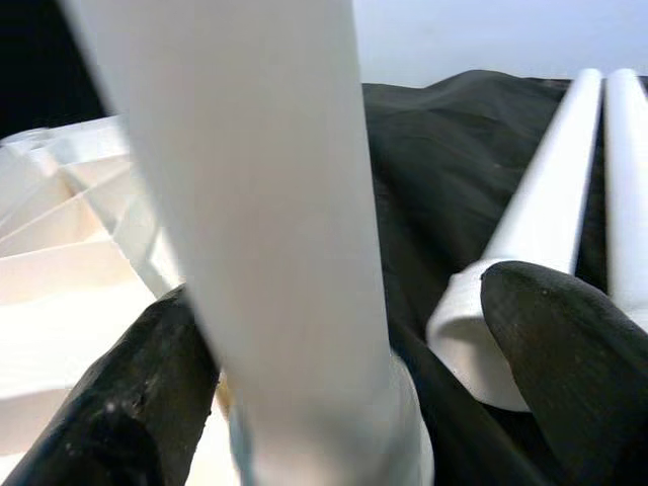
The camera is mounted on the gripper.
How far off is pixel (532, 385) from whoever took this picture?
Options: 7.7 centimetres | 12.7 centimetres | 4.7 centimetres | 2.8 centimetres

7.7 centimetres

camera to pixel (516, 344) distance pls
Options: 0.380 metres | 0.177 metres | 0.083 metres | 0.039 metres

0.083 metres

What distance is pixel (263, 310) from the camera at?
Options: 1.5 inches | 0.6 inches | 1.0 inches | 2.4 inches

2.4 inches

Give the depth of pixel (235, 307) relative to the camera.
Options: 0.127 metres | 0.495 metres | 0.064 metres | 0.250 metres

0.064 metres

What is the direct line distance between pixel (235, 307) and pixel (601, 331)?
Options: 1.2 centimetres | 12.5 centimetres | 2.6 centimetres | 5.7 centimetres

5.7 centimetres

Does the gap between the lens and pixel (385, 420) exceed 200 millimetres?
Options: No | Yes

No

